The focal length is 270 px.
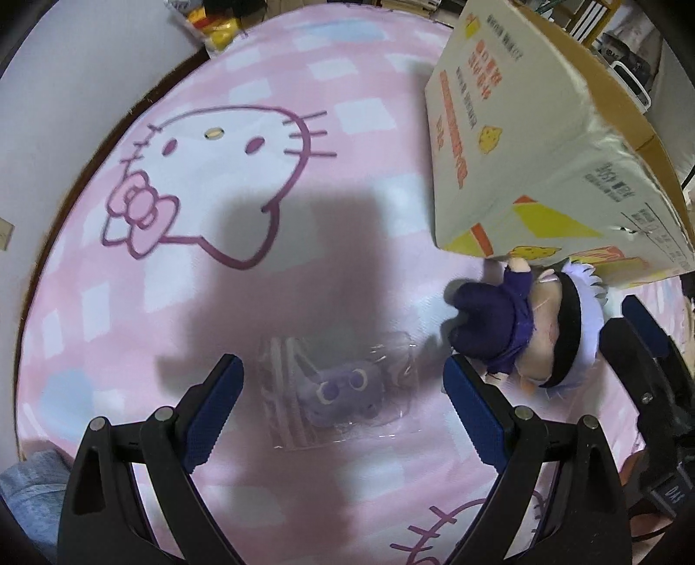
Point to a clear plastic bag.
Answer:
[342,386]

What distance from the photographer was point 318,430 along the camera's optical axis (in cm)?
11.7

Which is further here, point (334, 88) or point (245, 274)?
point (334, 88)

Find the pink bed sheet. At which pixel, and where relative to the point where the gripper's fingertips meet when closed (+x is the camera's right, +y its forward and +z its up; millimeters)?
(226,270), offset (-60, -1, 41)

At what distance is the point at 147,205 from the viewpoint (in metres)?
0.14

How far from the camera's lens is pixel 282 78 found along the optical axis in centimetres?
16.7

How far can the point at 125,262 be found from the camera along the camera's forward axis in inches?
5.00

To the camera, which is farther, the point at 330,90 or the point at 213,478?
the point at 330,90

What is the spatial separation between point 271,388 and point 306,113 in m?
0.17

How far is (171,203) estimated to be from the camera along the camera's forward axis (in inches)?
5.43

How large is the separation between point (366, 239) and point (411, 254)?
25 millimetres

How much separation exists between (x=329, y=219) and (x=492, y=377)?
123 mm

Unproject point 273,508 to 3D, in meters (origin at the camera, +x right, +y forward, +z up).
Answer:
(-0.039, 0.105, -0.124)

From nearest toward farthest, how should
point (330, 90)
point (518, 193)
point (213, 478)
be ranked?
point (518, 193) → point (213, 478) → point (330, 90)

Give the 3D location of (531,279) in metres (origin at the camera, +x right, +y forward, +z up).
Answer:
(0.099, 0.117, 0.002)

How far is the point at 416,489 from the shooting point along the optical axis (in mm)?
116

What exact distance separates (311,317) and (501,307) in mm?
94

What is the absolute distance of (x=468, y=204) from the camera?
0.10 metres

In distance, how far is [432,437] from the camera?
0.12m

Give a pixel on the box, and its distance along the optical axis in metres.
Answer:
[542, 144], 0.054 metres
